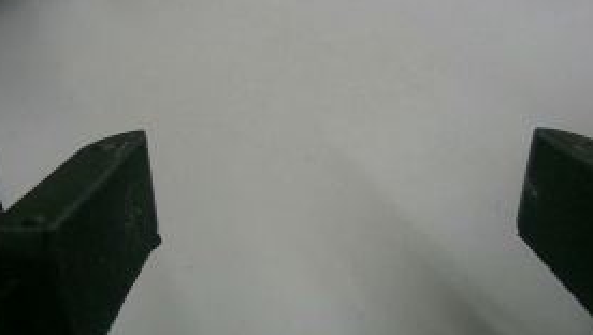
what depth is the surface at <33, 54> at 28.8 centimeters, roughly.
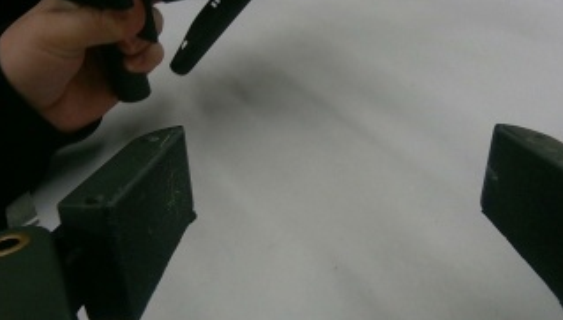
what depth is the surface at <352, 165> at 22.6 centimeters, roughly.
